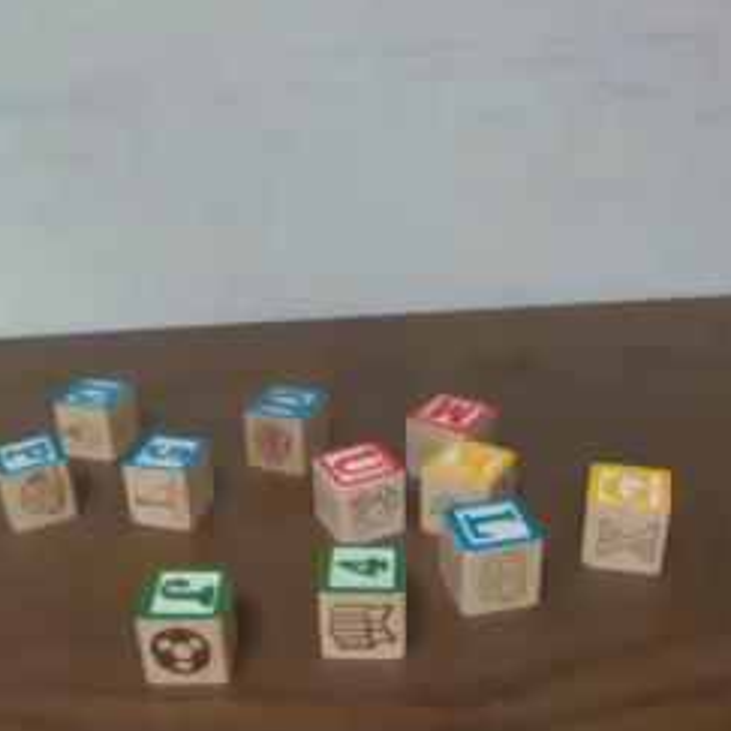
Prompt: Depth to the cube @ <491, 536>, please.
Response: Approx. 35.8 centimeters

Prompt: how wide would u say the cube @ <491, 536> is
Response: Approx. 3.7 centimeters

